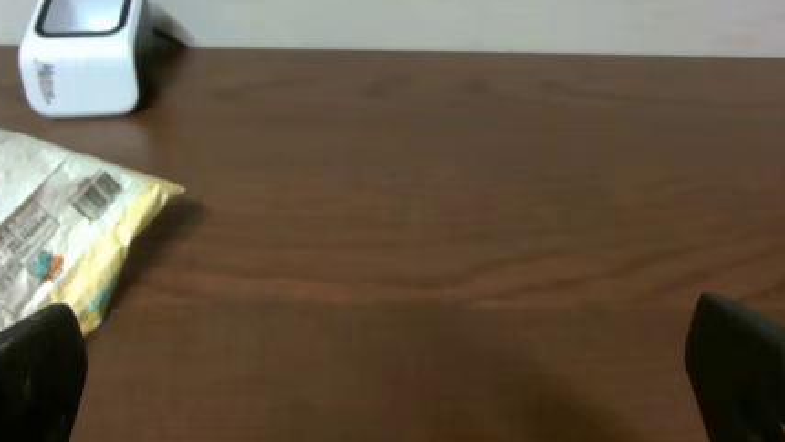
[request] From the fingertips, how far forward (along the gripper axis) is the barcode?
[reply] Looks like 17.8 centimeters.
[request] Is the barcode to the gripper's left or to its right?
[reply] left
